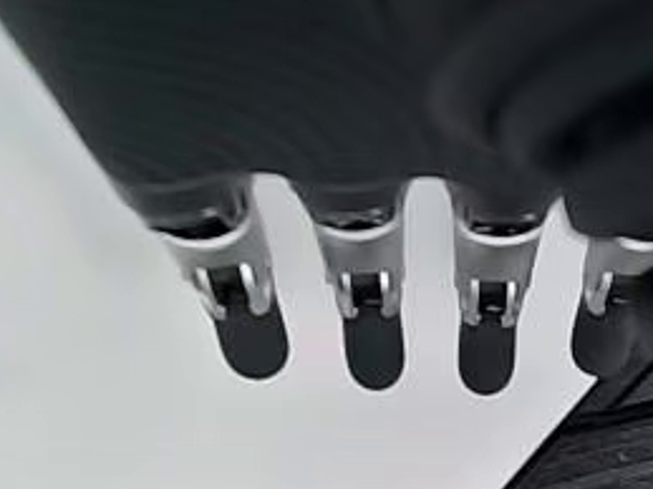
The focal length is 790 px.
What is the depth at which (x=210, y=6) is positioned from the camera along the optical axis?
0.08 metres

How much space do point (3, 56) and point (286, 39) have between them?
0.07m

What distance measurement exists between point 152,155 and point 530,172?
0.143ft

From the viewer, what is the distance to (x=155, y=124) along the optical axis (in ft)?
0.31

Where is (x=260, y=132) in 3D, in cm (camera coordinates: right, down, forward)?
(-0.6, -1.1, 9.4)

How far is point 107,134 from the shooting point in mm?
98

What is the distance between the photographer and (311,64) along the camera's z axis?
0.08 meters

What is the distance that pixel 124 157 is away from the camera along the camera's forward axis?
0.331 feet

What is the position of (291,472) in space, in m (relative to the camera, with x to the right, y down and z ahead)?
(-0.015, 0.088, 0.310)

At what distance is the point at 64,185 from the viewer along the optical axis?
0.545 feet

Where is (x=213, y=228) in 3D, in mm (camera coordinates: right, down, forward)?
(-16, -2, 126)

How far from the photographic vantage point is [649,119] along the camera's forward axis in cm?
6.2

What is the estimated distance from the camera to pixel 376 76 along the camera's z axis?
3.26 inches

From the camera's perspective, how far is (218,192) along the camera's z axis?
115 millimetres
